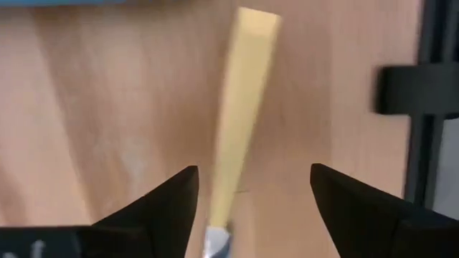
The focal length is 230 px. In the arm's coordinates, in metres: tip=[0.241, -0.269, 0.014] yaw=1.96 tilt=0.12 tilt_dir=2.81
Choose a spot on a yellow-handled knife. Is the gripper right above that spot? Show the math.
Yellow-handled knife: pixel (237, 122)
Where the gripper would land: (247, 158)
Gap right in the picture ≈ -0.006 m
Gap up in the picture ≈ 0.020 m
Picture right, in the arm's axes = (cos(yaw), sin(yaw)) = (cos(1.96), sin(1.96)) = (-0.379, 0.925)
Picture up, in the arm's axes = (-sin(yaw), cos(yaw)) = (-0.925, -0.379)
Move = gap right · picture right + gap up · picture up = -0.006 · (-0.379, 0.925) + 0.020 · (-0.925, -0.379) = (-0.016, -0.013) m
New position = tip + move = (0.241, -0.269) + (-0.016, -0.013) = (0.225, -0.282) m
Distance to move = √((-0.016)² + (-0.013)²) = 0.021 m
Lined up (within 0.02 m)? 0.021 ≥ 0.02, so no
